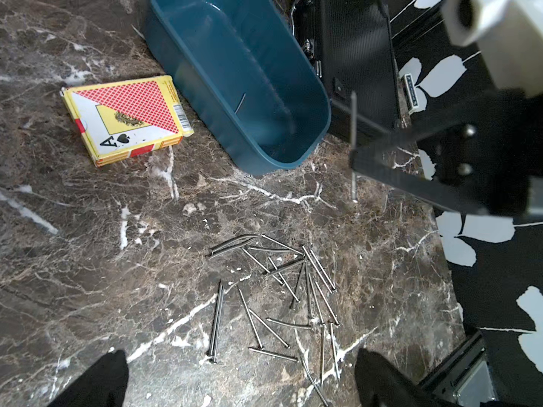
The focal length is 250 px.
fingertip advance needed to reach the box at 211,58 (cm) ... 32.9
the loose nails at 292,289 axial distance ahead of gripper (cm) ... 20.5
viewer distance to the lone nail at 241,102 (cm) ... 35.1
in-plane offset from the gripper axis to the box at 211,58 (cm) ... left by 4.1; up by 11.5
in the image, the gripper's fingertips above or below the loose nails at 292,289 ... below
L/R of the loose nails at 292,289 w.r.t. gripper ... right
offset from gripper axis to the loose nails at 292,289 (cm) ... right by 6.8; down by 14.7
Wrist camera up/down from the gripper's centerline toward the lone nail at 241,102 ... up
